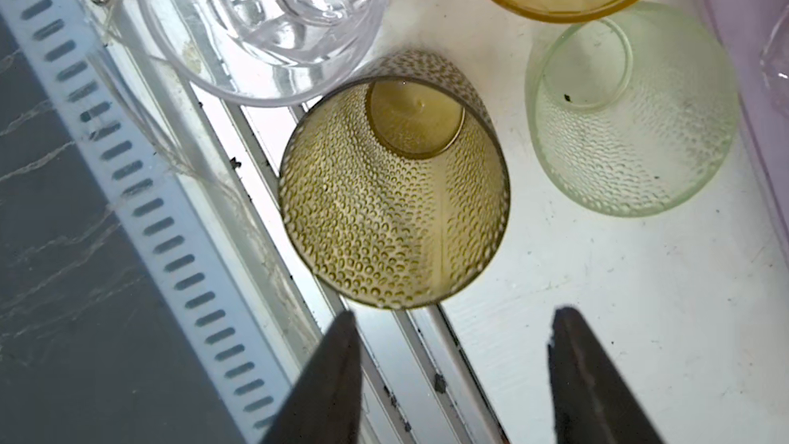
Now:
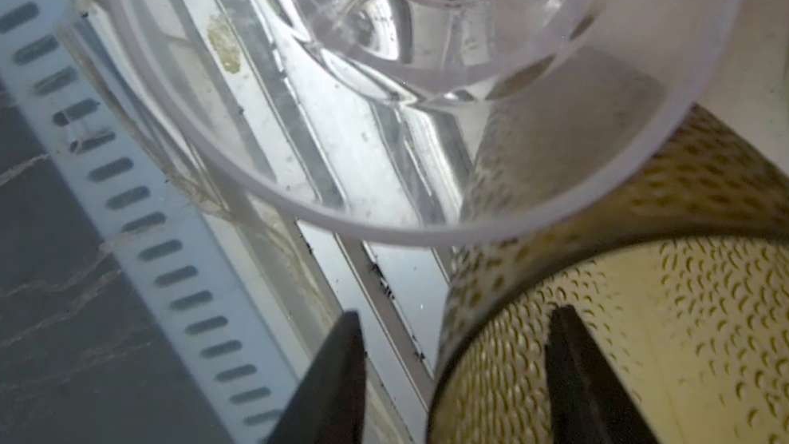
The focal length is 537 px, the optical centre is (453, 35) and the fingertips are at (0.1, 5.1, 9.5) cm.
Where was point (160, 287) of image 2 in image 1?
[148, 235]
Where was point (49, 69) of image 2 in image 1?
[79, 83]
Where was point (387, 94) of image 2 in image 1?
[282, 62]
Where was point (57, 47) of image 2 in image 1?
[87, 67]
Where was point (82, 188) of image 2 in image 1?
[96, 165]
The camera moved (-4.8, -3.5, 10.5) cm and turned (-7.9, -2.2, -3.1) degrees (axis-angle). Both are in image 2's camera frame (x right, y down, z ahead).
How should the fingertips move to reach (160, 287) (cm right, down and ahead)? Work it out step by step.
Same point in image 1: (148, 235)
Lens distortion: small
With the camera's turn undone = (148, 235) rotated by (7.9, 2.2, 3.1) degrees = (178, 136)
Shift in y = 136 - 287 = -151 px
Pixels from centre = 136 - 35 = 101 px
Depth = (focal length * move down - pixels from centre * move ahead) / shift = (537 * (-3.5) - 101 * 10.5) / (-151) = (-1879.5 - 1060.5) / (-151) = -2940 / (-151) = 19.5 cm
Right of the camera: about -10.6 cm
Down from the camera: about 8.5 cm
From the fingertips = (right, down, depth) - fingertips = (-10.6, 8.5, 19.5) - (0.1, 5.1, 9.5) = (-10.7, 3.4, 10.0) cm
Between the fingers? no
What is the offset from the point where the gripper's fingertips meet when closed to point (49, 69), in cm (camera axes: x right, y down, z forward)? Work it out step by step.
Same point in image 1: (79, 83)
Lens distortion: small
With the camera's turn undone = (79, 83) rotated by (7.9, 2.2, 3.1) degrees = (109, -11)
Shift in y = -11 - 69 = -80 px
Pixels from centre = -11 - 35 = -46 px
Depth = (focal length * move down - pixels from centre * move ahead) / shift = (537 * (-3.5) - (-46) * 10.5) / (-80) = (-1879.5 - (-483)) / (-80) = -1396.5 / (-80) = 17.5 cm
Right of the camera = (x - centre x) * depth / focal length = (49 - 453) * 17.5 / 537 = -13.2 cm
Down from the camera = (y - centre y) * depth / focal length = (69 - 35) * 17.5 / 537 = 1.1 cm
From the fingertips = (right, down, depth) - fingertips = (-13.2, 1.1, 17.5) - (0.1, 5.1, 9.5) = (-13.3, -4.0, 8.0) cm
Between the fingers? no
